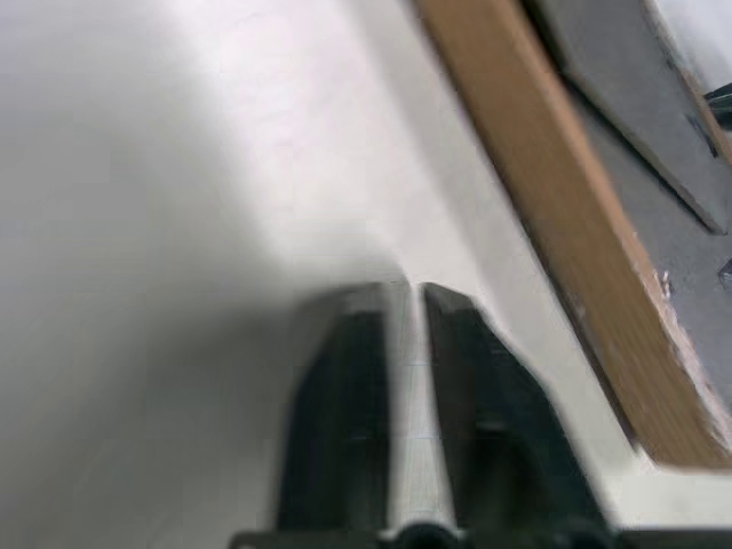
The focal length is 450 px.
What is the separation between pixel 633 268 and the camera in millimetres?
120

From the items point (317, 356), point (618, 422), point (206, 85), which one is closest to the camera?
point (317, 356)

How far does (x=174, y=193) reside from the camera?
0.087 metres

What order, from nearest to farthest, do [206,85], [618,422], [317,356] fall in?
[317,356] → [206,85] → [618,422]

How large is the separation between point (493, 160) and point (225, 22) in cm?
8.2

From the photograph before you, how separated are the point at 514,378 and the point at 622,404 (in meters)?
0.085

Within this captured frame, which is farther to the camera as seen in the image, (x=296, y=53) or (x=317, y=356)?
(x=296, y=53)

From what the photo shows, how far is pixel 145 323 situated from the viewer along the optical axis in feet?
0.257

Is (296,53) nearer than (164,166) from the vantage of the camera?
No

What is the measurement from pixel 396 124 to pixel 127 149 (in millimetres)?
66

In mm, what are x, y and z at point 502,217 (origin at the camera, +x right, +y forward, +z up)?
(40, 134, 17)

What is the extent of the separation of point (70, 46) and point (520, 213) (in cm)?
11.8

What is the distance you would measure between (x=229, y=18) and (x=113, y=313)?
0.238 feet

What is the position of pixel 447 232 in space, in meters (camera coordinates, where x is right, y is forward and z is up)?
(0.022, 0.120, 0.012)

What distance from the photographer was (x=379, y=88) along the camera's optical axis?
12.1cm

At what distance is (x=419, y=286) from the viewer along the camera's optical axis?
0.109 m

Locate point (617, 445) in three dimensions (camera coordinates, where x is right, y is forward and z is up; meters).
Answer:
(0.072, 0.127, -0.048)

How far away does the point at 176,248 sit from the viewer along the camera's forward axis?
3.34 inches

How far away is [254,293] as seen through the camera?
89 mm

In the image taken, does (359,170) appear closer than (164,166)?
No

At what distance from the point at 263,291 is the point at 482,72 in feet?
0.296

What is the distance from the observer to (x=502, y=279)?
0.416 feet

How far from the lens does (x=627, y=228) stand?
0.124m
